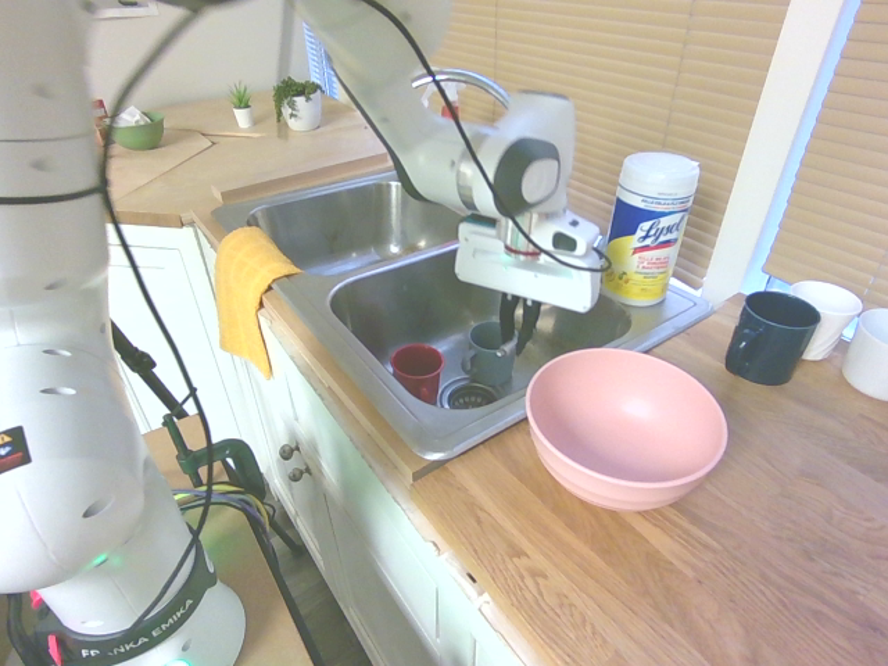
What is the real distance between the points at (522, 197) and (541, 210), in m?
0.088
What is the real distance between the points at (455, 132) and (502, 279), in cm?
21.7
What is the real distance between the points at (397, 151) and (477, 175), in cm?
10.2
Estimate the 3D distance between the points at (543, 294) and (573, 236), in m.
0.095
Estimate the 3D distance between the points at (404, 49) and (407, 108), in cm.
17.1
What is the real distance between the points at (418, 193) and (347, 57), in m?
0.236
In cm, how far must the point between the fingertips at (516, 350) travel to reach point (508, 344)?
1.9
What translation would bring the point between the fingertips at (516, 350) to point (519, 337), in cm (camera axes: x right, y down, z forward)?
0.1, -1.8, -2.5
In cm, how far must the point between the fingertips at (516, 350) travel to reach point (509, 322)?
5.0
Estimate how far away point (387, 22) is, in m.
0.376
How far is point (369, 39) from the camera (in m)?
0.386
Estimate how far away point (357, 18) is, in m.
0.371
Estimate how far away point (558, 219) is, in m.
0.661
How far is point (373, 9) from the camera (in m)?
0.366
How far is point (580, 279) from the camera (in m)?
0.676
